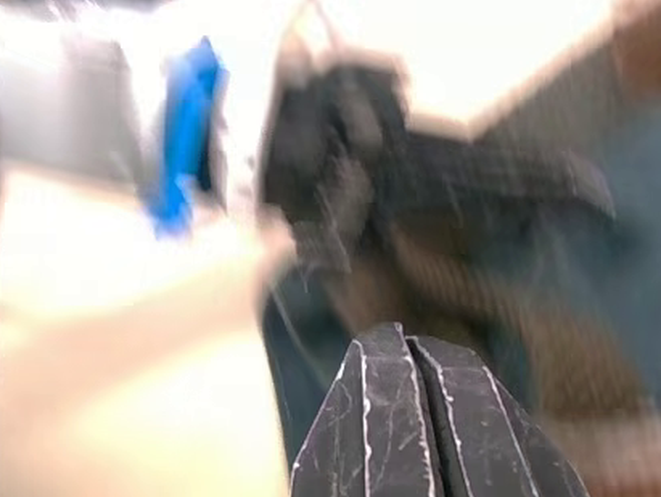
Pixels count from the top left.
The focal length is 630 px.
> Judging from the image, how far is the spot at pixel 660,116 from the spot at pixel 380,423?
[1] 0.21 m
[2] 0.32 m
1
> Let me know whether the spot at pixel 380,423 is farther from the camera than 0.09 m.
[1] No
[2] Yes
1
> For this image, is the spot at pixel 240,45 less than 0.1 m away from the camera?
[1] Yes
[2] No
2
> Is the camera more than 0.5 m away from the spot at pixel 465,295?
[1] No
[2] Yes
1
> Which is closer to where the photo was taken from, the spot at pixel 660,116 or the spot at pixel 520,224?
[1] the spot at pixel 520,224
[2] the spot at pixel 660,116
1
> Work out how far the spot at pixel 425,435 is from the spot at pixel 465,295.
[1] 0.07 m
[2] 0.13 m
2
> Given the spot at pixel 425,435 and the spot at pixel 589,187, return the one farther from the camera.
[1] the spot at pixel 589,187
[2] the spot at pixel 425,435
1
